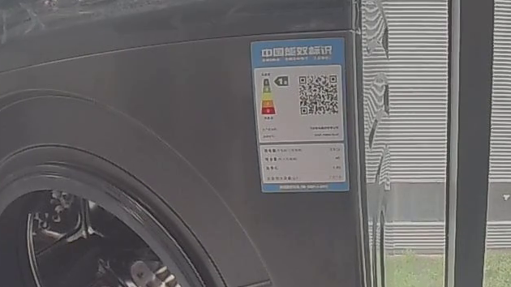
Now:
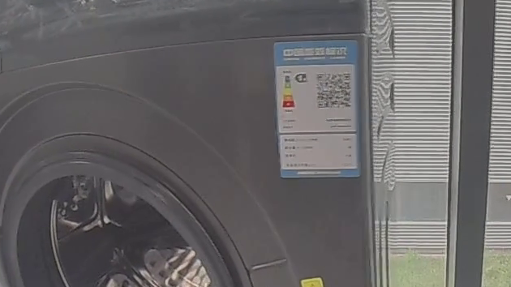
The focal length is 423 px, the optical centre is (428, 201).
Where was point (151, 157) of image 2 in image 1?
[122, 170]
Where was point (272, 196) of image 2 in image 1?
[253, 212]
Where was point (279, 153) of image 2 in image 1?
[259, 165]
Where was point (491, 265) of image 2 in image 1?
[489, 266]
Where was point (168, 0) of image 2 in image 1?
out of view
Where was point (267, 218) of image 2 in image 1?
[248, 237]
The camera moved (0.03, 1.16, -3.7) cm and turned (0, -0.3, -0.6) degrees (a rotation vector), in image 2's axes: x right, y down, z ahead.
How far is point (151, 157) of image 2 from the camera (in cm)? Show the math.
Same point in image 1: (122, 170)
Lens distortion: too large to triangulate
Depth by eye ~ 34.5 cm
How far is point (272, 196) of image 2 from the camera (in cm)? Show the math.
Same point in image 1: (253, 212)
Lens distortion: too large to triangulate
Depth by eye ~ 35.0 cm
